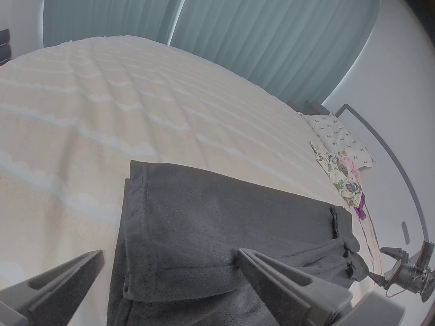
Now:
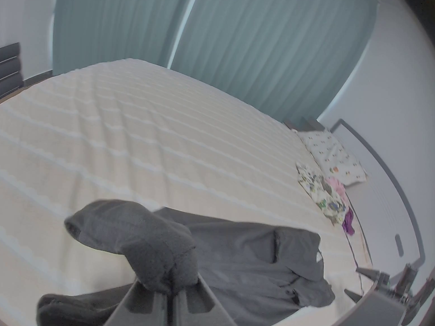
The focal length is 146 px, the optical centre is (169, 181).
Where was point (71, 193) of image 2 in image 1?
[61, 155]
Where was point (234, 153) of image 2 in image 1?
[257, 123]
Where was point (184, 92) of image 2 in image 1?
[191, 65]
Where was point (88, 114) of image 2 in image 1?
[86, 72]
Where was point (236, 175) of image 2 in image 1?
[266, 145]
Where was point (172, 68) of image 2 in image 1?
[173, 45]
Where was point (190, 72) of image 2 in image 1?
[191, 51]
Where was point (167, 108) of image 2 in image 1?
[178, 74]
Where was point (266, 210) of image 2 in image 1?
[301, 184]
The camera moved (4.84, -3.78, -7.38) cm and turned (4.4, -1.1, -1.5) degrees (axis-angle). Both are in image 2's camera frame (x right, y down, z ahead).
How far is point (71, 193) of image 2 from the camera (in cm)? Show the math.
Match in image 1: (61, 155)
Lens distortion: too large to triangulate
Depth ≈ 19.9 cm
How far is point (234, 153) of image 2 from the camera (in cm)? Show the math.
Match in image 1: (257, 123)
Lens distortion: too large to triangulate
Depth ≈ 42.0 cm
